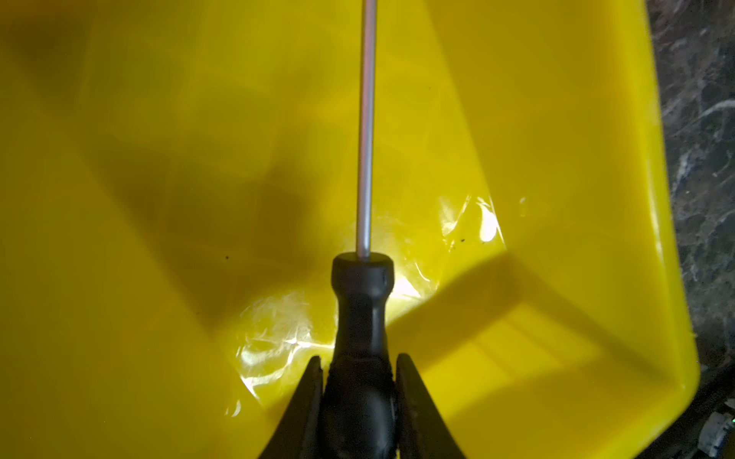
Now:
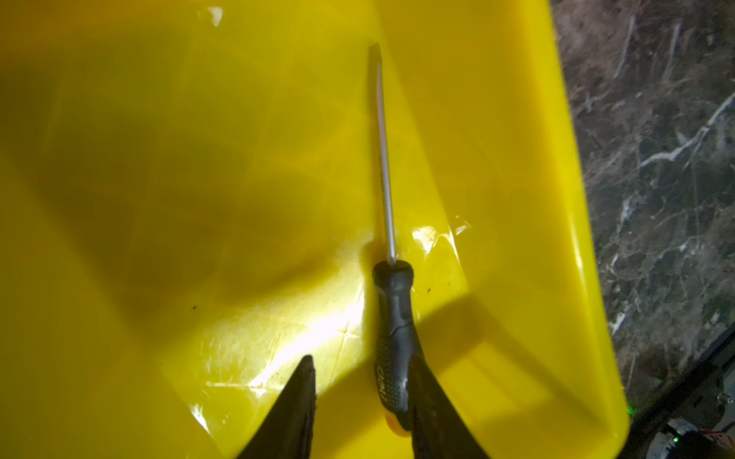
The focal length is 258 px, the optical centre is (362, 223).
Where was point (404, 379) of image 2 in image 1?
moved
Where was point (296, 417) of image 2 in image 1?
on the gripper
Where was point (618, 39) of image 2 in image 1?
out of view
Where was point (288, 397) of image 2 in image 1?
on the gripper
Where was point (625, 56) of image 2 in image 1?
out of view
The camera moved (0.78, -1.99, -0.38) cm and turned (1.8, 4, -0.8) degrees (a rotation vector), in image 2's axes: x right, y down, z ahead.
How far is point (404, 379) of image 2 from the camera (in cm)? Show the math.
Same point in image 1: it moved, so can't triangulate
Depth by eye ≈ 11.2 cm
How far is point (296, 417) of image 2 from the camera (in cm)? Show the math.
Same point in image 1: it moves with the camera, so can't triangulate
Depth by eye ≈ 6.7 cm
